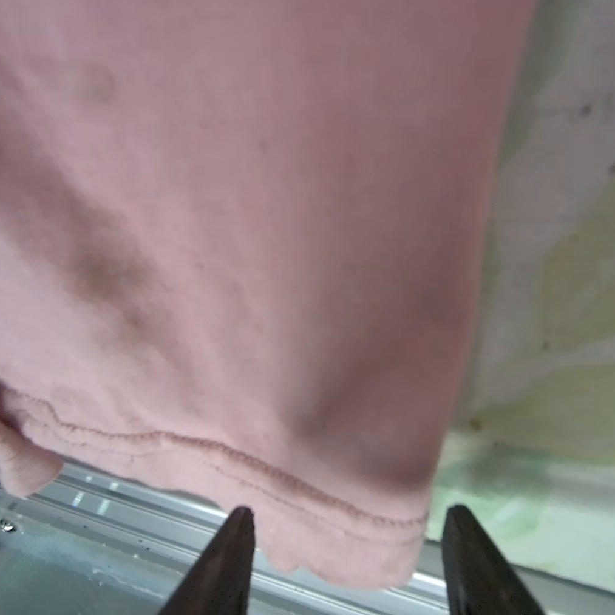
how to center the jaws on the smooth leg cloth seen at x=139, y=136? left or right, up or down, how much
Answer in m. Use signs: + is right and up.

-0.03, 0.08

